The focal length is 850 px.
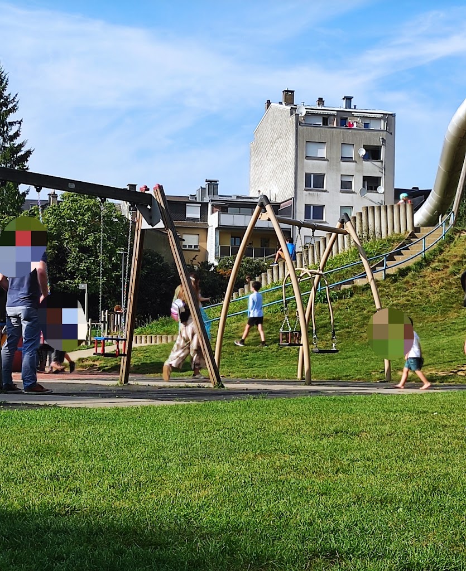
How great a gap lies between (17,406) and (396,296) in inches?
744

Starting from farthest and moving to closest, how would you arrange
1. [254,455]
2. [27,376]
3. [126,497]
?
1. [27,376]
2. [254,455]
3. [126,497]

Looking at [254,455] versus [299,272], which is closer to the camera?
[254,455]

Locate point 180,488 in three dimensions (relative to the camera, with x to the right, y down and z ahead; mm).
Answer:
(-302, 1167, 4910)

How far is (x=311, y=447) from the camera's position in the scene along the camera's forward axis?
6242mm

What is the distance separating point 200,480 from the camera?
5.07 m

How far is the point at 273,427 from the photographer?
722 centimetres

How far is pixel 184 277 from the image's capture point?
1369cm

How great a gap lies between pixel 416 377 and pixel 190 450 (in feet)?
39.7

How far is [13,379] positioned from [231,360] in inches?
262

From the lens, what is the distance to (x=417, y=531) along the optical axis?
4.11m

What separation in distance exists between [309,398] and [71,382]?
6.22 metres

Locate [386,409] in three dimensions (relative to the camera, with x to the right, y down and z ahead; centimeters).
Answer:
(157, 126, 872)

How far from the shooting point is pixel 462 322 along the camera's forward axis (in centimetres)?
2356

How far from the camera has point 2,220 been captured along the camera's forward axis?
41.5m

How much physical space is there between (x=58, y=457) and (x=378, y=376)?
40.9ft

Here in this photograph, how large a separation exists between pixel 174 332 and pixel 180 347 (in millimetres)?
13383

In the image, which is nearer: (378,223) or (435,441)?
(435,441)

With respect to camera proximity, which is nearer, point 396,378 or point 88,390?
point 88,390

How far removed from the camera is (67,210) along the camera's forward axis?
6700cm

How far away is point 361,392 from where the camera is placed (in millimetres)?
12453

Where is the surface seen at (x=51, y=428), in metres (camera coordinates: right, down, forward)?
(-1.49, 1.17, 6.99)

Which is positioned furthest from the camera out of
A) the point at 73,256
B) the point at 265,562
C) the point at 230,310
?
the point at 73,256
